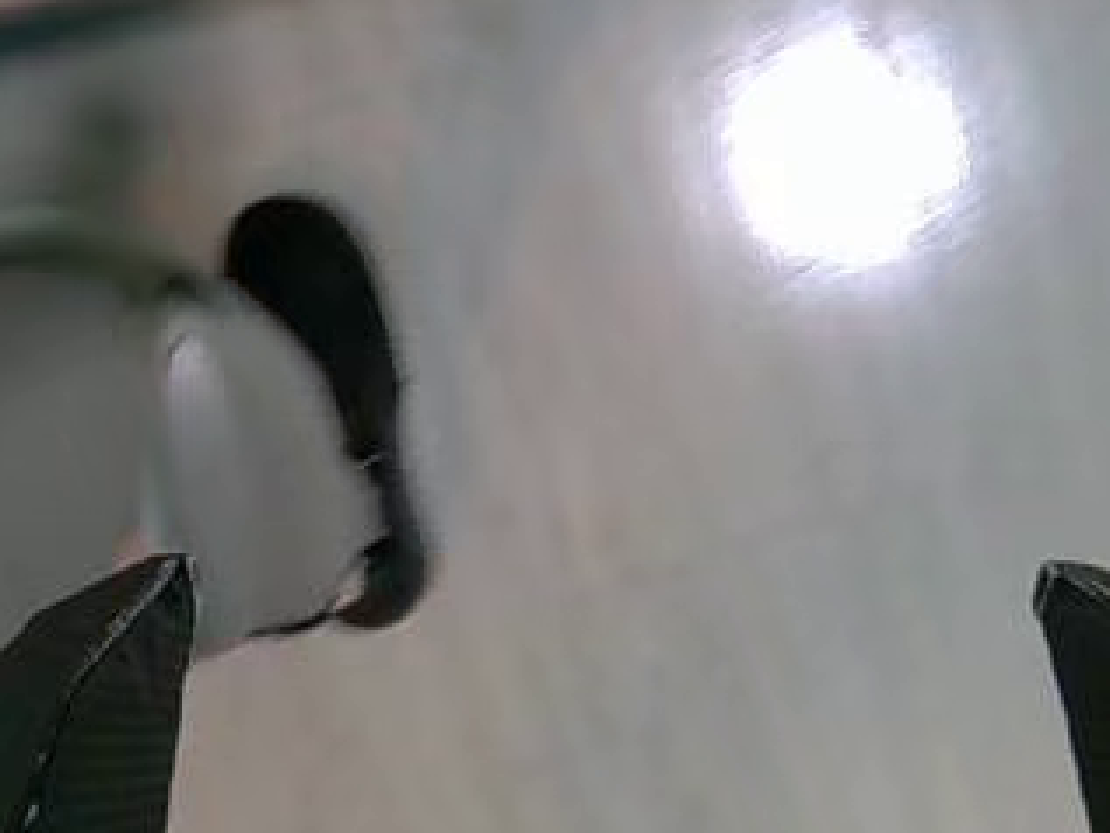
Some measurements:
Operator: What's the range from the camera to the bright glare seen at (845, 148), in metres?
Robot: The bright glare seen at (845, 148) sits about 0.600 m away.
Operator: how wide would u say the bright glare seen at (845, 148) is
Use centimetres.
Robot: The bright glare seen at (845, 148): about 10.3 cm.
